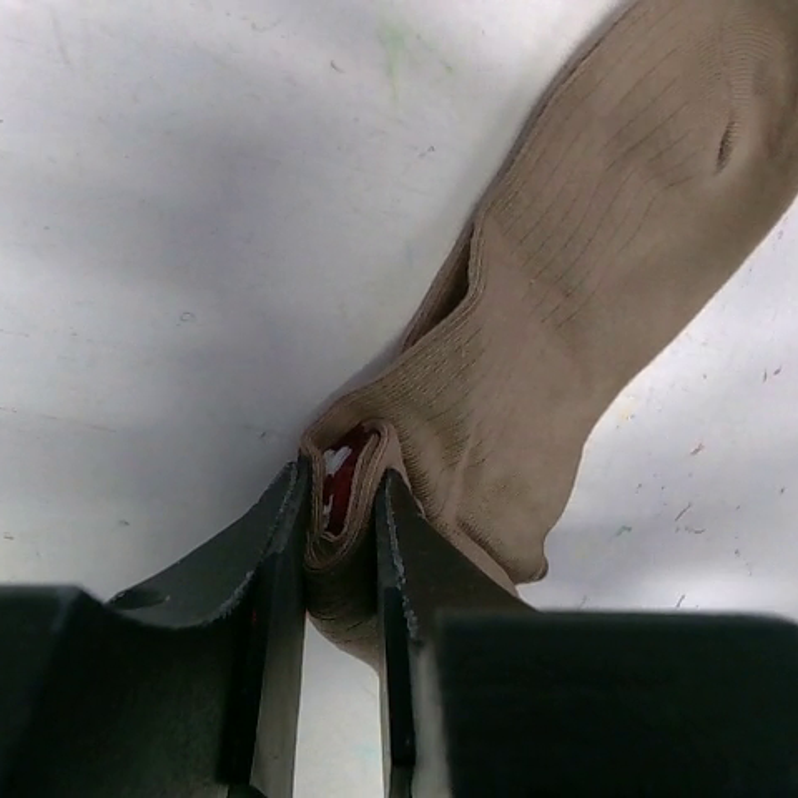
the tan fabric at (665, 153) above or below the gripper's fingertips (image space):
above
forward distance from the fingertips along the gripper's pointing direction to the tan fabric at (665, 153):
7.1 cm
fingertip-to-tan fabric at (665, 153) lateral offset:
7.8 cm right
